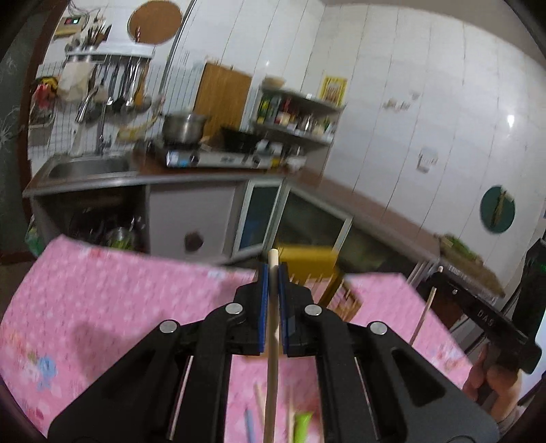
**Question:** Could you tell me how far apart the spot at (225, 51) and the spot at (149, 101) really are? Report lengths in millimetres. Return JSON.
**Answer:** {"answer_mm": 686}

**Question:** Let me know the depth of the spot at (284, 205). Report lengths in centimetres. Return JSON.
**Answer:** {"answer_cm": 149.3}

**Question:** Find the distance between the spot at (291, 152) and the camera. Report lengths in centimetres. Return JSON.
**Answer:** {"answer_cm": 186.1}

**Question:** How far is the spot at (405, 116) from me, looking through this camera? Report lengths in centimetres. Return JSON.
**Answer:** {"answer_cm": 126.6}

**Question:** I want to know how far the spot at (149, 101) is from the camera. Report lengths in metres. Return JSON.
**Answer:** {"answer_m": 1.006}

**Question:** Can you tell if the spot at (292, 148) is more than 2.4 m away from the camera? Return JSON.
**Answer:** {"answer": false}

